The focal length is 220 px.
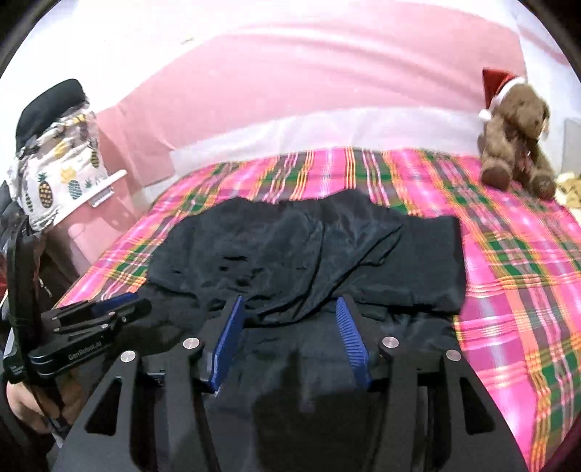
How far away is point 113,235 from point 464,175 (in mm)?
1264

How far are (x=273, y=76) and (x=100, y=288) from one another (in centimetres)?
87.3

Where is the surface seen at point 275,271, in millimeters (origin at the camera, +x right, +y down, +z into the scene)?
(-15, 31, 247)

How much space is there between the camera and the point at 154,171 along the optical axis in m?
1.07

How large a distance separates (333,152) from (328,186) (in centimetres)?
26.1

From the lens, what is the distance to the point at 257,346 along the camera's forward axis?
8.60 inches

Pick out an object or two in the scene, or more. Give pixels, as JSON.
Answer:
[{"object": "pineapple-print bag", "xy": [58, 174]}]

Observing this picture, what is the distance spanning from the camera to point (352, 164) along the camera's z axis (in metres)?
0.67

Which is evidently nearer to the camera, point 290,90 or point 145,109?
point 290,90

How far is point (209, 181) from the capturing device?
2.494ft

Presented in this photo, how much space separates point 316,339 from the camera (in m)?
0.21

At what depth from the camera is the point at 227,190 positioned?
2.216 feet

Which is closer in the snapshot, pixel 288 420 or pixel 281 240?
pixel 288 420

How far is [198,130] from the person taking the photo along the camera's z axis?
0.87 m

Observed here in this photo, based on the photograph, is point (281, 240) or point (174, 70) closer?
point (281, 240)

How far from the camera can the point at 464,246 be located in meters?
0.31

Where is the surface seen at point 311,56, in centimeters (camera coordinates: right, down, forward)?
(7.8, -65.9, 58.3)

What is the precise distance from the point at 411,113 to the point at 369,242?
2.222 ft
